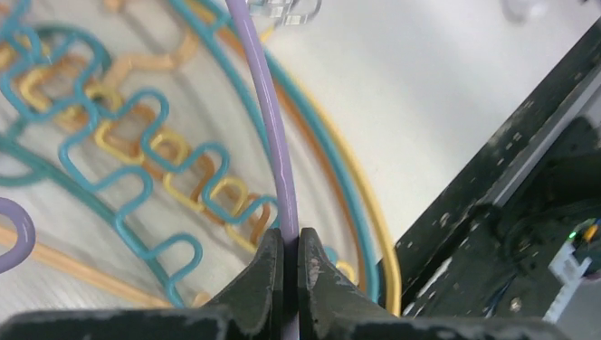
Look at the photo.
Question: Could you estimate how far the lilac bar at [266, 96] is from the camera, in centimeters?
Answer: approx. 12.8 cm

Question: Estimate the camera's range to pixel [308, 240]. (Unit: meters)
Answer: approx. 0.121 m

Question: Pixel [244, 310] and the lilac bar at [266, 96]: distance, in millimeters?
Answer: approx. 74 mm

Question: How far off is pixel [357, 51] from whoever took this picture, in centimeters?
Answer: approx. 34.8 cm

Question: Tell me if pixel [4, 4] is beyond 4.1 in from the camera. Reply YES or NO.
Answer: YES

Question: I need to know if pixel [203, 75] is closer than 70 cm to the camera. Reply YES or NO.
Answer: YES

